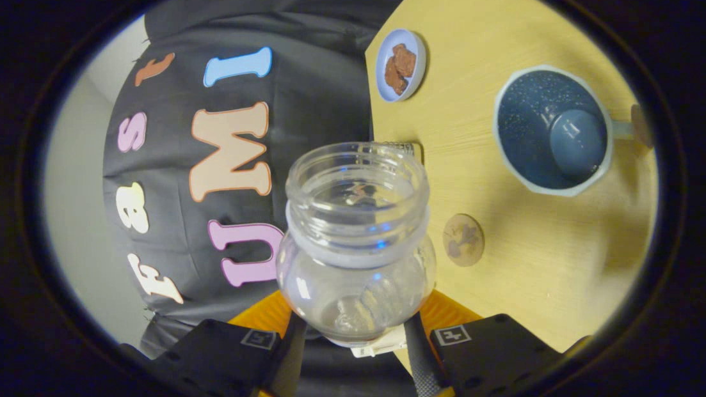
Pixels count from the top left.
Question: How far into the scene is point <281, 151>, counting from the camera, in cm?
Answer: 65 centimeters

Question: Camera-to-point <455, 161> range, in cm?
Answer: 27 centimeters

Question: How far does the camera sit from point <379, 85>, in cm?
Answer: 43 centimeters

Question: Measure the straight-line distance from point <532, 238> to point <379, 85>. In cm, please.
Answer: 47 centimeters

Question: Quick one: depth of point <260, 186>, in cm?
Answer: 65 centimeters

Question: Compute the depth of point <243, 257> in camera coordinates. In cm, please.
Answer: 67 centimeters

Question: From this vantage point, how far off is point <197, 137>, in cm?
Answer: 58 centimeters

